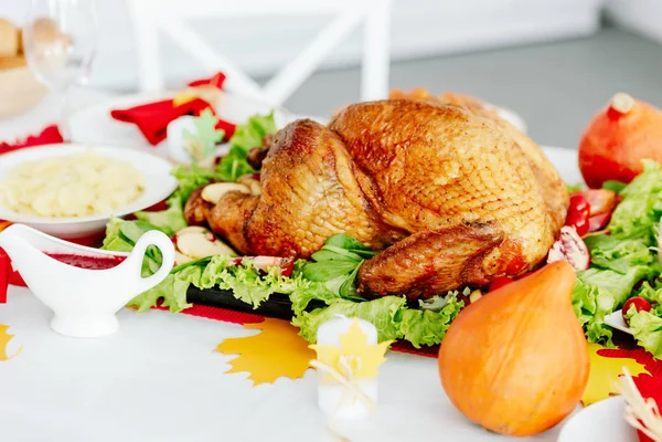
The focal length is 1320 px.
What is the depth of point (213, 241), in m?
1.351
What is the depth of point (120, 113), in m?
1.680
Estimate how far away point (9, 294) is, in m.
1.315
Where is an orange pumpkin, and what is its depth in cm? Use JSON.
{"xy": [519, 355], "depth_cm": 105.3}
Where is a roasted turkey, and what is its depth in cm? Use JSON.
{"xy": [401, 198], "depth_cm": 127.5}
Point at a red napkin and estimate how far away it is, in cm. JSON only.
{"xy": [169, 113], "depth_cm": 167.0}
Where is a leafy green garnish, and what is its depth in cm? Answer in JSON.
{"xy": [338, 265], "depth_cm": 127.6}
